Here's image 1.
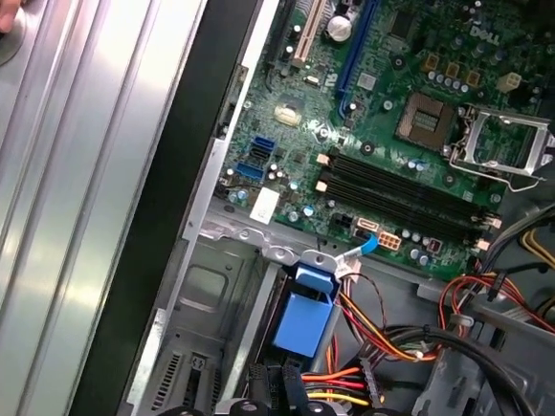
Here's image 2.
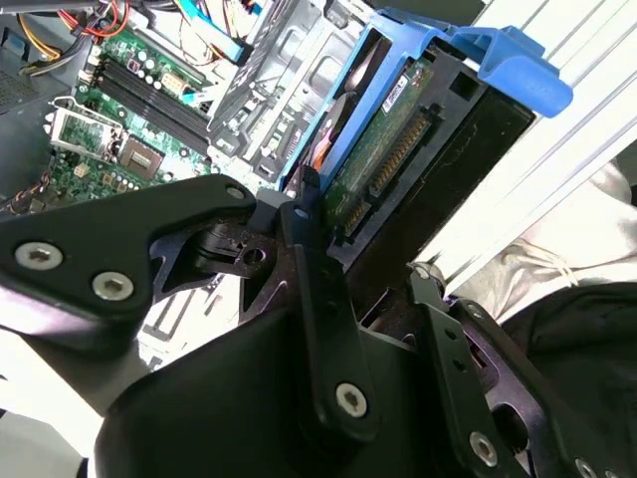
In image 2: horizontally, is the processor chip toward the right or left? Left
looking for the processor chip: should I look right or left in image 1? Right
